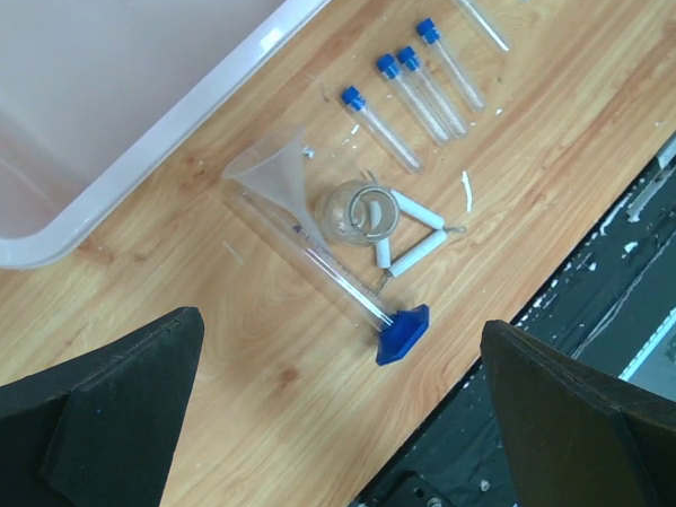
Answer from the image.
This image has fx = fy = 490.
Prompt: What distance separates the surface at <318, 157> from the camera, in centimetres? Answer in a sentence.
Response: The z-distance from the camera to the surface at <318, 157> is 37.3 cm.

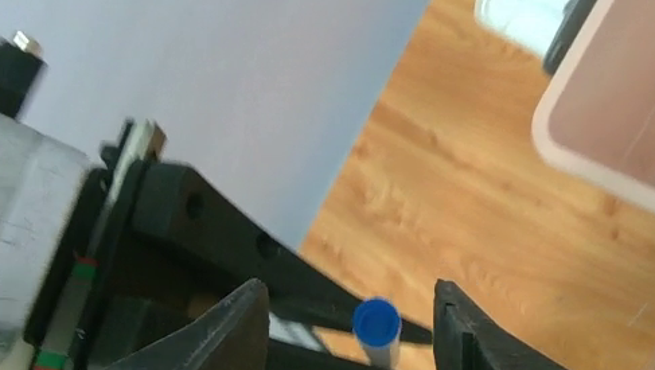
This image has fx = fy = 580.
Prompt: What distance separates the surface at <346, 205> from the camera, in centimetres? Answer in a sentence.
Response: The z-distance from the camera to the surface at <346, 205> is 69.0 cm.

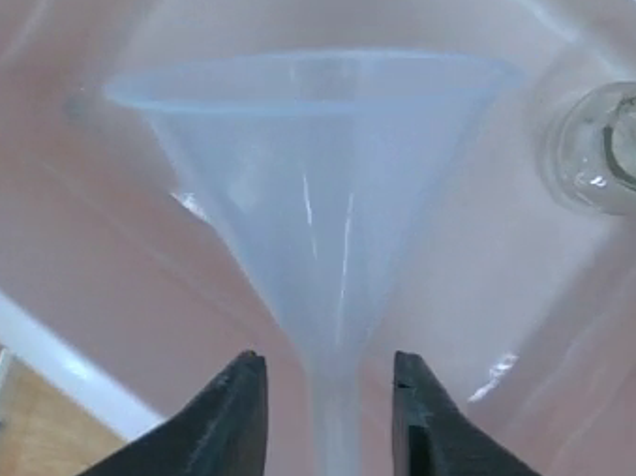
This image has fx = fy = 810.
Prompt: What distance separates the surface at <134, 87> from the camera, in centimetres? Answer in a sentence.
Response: The z-distance from the camera to the surface at <134, 87> is 33.8 cm.

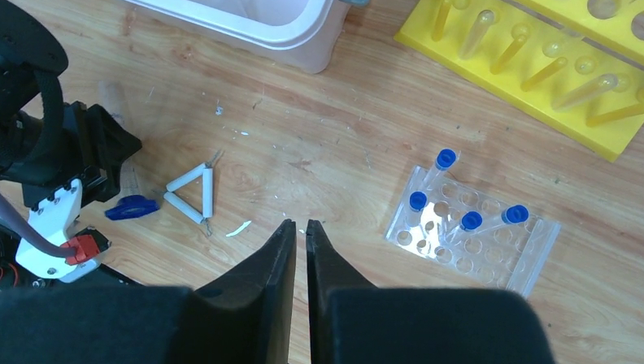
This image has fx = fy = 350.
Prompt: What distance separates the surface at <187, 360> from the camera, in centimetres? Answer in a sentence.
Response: The z-distance from the camera to the surface at <187, 360> is 4.0 cm.

